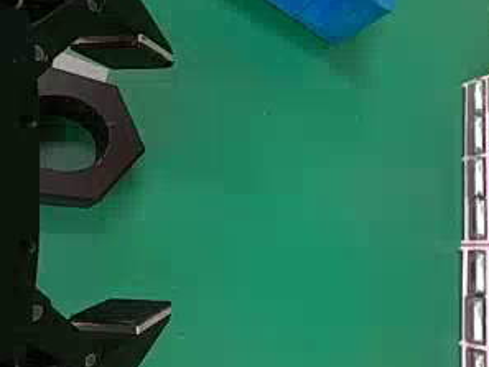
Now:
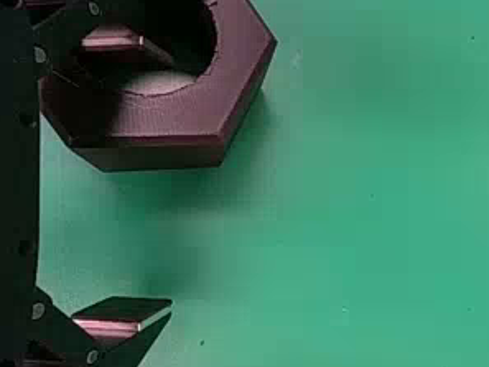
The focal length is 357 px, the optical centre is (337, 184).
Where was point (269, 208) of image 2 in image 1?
[121, 227]
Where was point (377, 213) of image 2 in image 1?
[197, 227]
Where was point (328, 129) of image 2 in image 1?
[165, 175]
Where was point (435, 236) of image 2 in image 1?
[236, 240]
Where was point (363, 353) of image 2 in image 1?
[184, 314]
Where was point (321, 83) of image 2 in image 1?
[161, 144]
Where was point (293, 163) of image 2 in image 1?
[139, 197]
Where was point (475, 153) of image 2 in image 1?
[265, 188]
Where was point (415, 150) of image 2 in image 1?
[225, 187]
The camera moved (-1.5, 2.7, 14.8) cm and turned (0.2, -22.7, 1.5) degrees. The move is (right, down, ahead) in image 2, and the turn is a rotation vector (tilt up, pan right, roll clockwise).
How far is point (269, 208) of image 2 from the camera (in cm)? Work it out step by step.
In image 1: (121, 227)
Lens distortion: small
Corrected for the turn = (121, 227) rotated by (-0.2, 22.7, -1.5) degrees = (285, 226)
Shift in y = 226 − 208 = 18 px
Pixels from centre = 226 − 184 = 42 px
Depth = (focal length × move down − pixels from centre × move ahead) / shift = (357 × 2.7 − 42 × 14.8) / 18 = (963.9 − 621.6) / 18 = 342.3 / 18 = 19.0 cm
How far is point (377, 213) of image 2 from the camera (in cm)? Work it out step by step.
In image 1: (197, 227)
Lens distortion: small
Corrected for the turn = (197, 227) rotated by (-0.2, 22.7, -1.5) degrees = (346, 227)
Shift in x = 346 − 377 = -31 px
Pixels from centre = 346 − 337 = 9 px
Depth = (focal length × move right − pixels from centre × move ahead) / shift = (357 × (-1.5) − 9 × 14.8) / (-31) = (-535.5 − 133.2) / (-31) = -668.7 / (-31) = 21.6 cm
